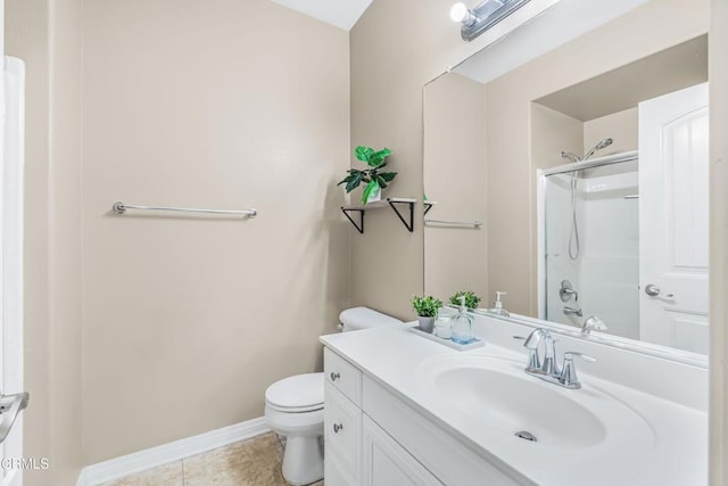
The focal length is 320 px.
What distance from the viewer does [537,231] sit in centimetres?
111

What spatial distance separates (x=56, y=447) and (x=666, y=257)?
201 centimetres

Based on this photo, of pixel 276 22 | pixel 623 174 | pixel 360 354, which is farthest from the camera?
pixel 276 22

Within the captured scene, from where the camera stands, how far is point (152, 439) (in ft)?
5.41

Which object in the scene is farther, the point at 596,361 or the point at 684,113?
the point at 596,361

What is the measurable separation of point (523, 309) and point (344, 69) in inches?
75.2

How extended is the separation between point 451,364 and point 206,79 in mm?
1887

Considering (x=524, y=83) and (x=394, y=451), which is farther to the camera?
(x=524, y=83)

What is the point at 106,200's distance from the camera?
155 cm

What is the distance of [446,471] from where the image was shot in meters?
0.72

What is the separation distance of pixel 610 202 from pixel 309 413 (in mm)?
1432

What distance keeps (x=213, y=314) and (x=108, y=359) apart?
49 centimetres

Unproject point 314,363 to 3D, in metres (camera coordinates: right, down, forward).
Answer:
(-0.33, 0.79, 2.11)

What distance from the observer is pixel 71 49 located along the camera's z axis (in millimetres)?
1341

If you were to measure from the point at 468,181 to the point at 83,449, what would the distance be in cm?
215

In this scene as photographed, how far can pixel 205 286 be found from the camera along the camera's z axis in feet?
5.81

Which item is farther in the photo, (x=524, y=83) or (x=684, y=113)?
(x=524, y=83)

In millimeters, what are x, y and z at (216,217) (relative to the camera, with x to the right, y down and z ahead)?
(-825, -140, 1798)

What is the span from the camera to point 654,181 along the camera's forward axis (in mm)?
808

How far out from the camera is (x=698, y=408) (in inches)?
29.0

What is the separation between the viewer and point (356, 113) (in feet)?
7.01

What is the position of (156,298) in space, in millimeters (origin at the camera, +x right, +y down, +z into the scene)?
(-1070, 287, 1655)

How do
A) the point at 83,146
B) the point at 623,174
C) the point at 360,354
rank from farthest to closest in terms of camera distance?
the point at 83,146 → the point at 360,354 → the point at 623,174
